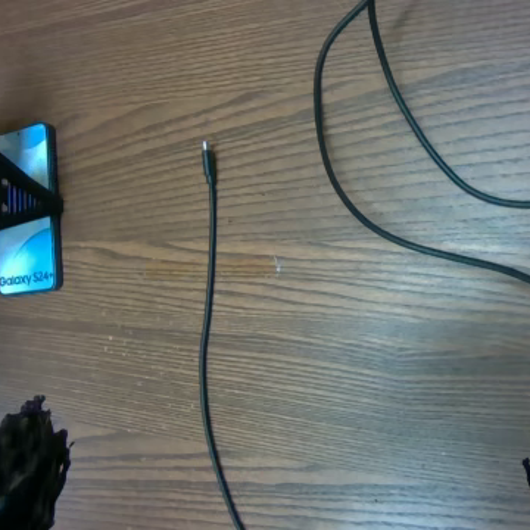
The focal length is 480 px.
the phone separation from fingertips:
0.435 metres
